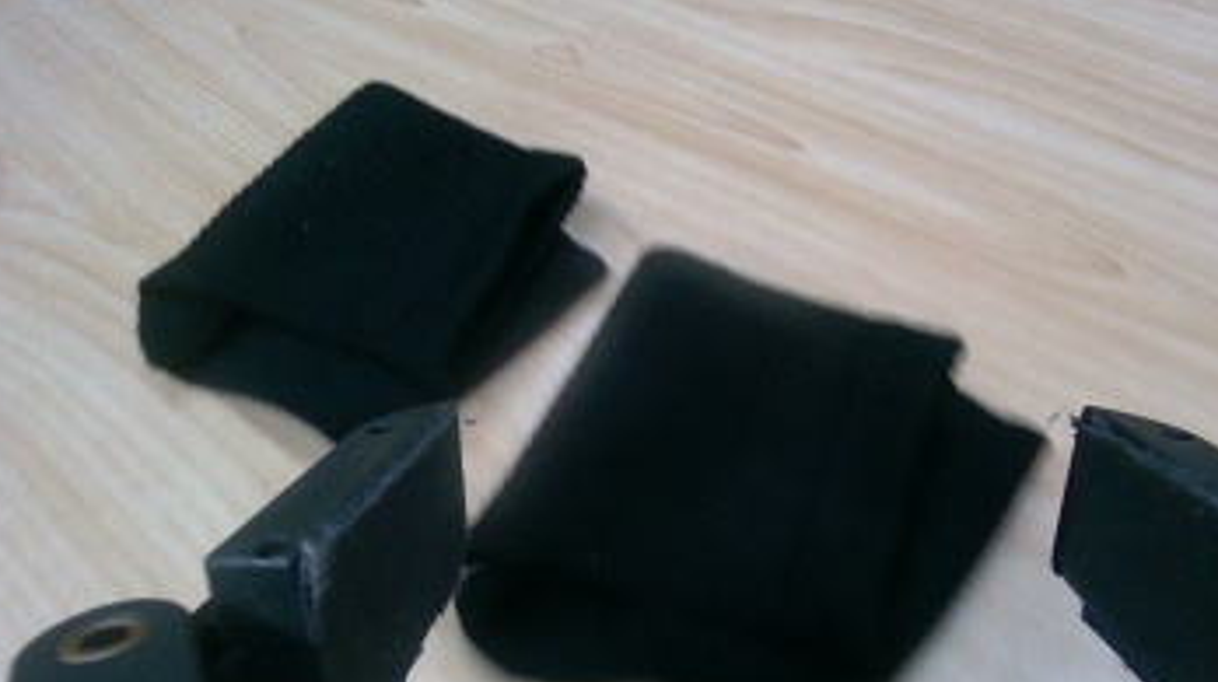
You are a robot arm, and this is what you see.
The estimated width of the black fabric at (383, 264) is 3.7 inches.
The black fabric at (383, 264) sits 7.6 inches from the camera.
